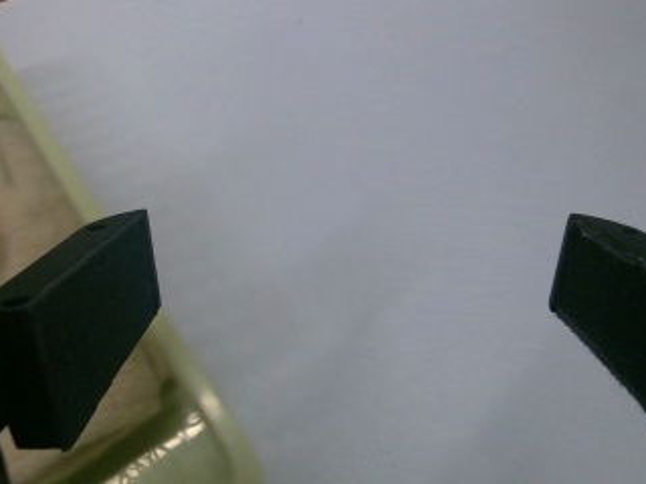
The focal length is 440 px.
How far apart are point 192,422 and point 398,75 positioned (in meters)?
0.23

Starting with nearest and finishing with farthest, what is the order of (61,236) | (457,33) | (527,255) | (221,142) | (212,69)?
(61,236), (527,255), (221,142), (212,69), (457,33)

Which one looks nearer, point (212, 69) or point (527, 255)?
point (527, 255)

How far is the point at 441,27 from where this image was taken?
310 mm

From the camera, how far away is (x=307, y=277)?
210 millimetres

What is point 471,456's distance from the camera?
0.18m

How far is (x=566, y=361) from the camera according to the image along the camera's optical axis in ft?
0.65

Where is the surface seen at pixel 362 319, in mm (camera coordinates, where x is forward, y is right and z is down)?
(202, 18, 36)

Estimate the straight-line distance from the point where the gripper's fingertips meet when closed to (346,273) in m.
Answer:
0.11

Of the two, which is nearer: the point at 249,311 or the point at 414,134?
the point at 249,311

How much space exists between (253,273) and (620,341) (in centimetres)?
15.8

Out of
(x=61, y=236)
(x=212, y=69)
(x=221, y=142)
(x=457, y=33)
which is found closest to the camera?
(x=61, y=236)

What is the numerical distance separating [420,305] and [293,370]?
67 mm

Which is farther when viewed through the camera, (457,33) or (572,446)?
(457,33)

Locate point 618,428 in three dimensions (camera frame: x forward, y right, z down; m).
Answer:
(0.185, 0.127, 0.080)

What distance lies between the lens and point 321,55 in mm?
289

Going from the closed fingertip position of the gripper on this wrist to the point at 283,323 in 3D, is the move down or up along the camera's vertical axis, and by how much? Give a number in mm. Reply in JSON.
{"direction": "down", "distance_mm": 41}

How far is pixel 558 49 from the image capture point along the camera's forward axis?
1.006 ft

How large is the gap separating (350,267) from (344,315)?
0.082ft

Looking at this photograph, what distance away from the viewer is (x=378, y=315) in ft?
0.67

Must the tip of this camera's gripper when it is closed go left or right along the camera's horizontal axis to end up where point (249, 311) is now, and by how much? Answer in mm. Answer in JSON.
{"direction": "left", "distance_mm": 39}

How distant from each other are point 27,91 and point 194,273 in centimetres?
15.8

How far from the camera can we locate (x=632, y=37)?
320 millimetres

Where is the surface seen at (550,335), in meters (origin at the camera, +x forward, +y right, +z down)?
(0.204, 0.107, 0.044)

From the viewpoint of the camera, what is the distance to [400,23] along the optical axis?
1.017 feet

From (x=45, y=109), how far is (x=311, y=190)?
0.16m

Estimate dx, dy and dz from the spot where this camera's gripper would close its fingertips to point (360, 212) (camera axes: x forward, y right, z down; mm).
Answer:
(123, 14, -11)
